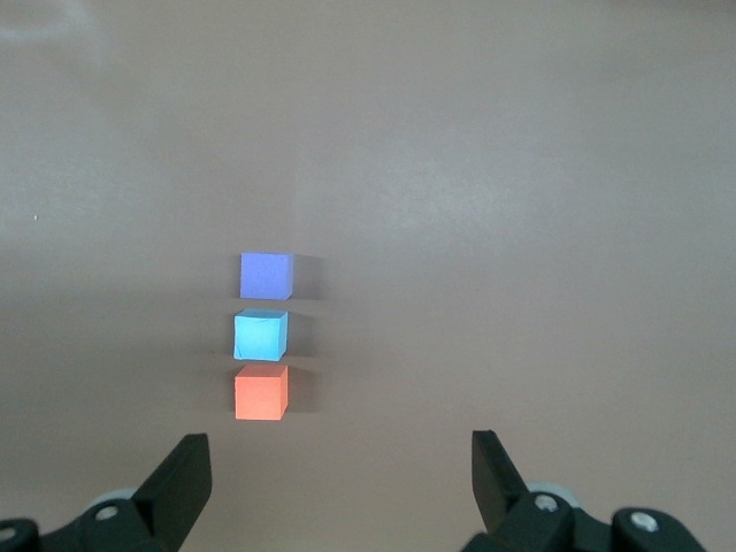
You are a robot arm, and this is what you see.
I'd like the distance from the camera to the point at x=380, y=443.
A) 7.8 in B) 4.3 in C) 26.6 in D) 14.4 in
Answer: C
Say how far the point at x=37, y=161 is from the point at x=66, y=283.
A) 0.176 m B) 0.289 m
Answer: A
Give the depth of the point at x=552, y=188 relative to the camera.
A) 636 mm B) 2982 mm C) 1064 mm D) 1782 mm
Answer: A
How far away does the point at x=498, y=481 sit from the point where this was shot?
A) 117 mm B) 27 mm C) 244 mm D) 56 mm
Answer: A
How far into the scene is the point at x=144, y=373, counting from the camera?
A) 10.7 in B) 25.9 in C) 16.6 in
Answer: B
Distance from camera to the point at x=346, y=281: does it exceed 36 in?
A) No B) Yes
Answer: A
